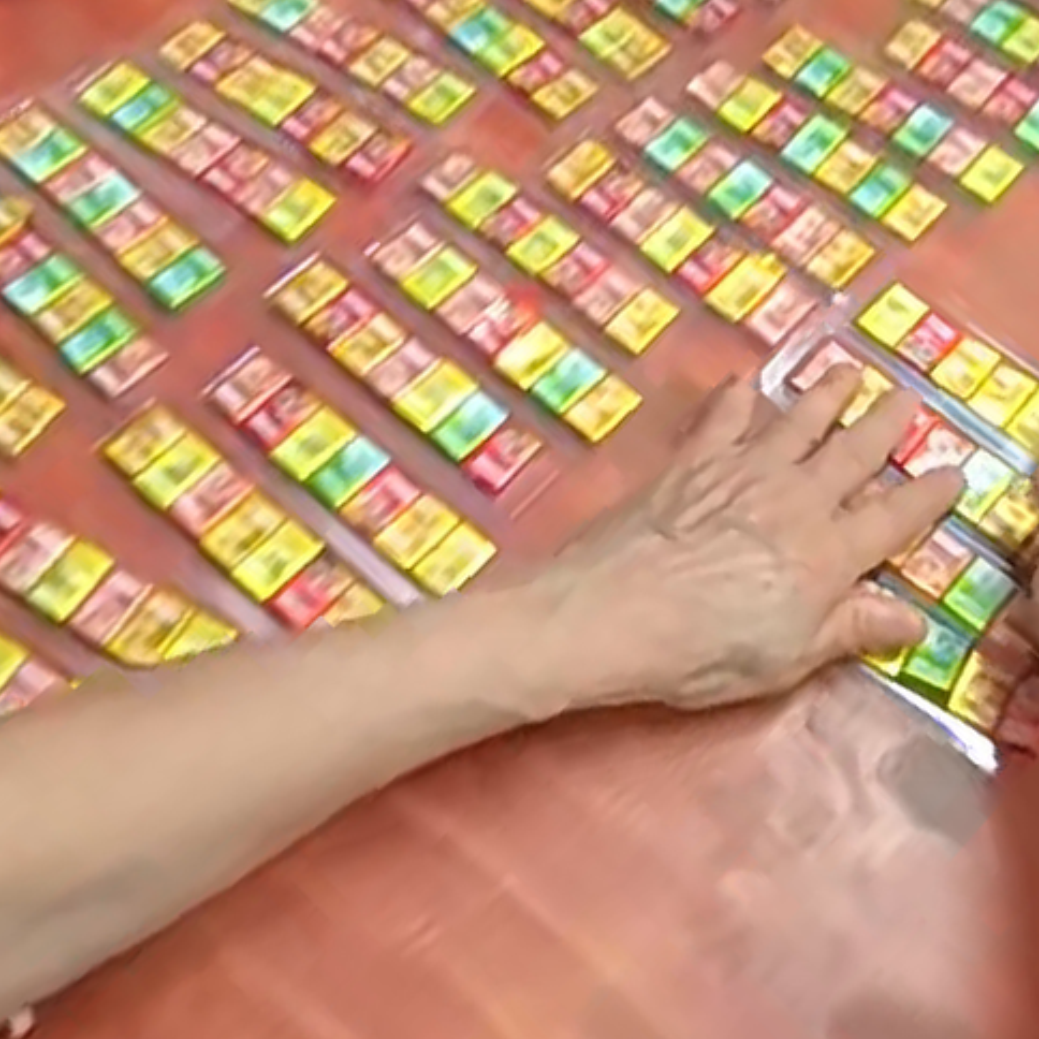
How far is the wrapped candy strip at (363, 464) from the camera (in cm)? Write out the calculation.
Edges: (226, 369), (472, 581)
Physical size ≈ 11.4 cm
Apparent size = sqrt((472 - 226)^2 + (581 - 369)^2) = 325 px
Focal length ≈ 1370 px
Distance from the camera = focal length * physical size / apparent size = 1370 * 11.4 / 325 = 48.1 cm
